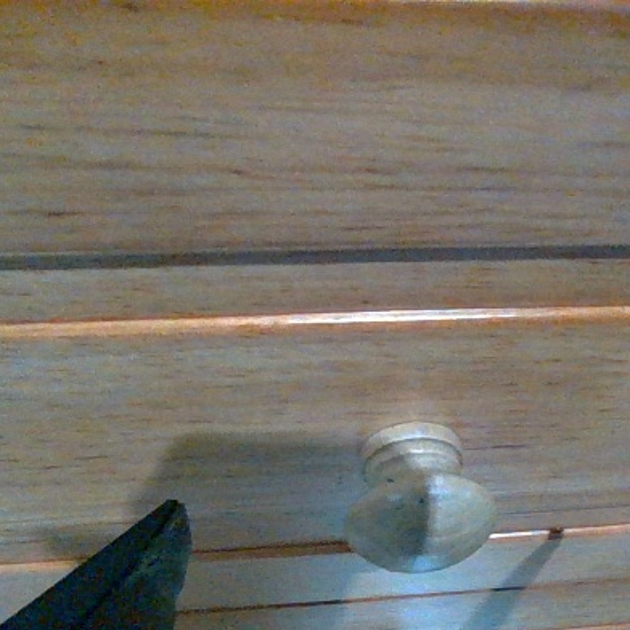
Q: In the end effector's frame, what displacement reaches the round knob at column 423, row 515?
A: 0.003 m to the left / 0.007 m up / 0.005 m back
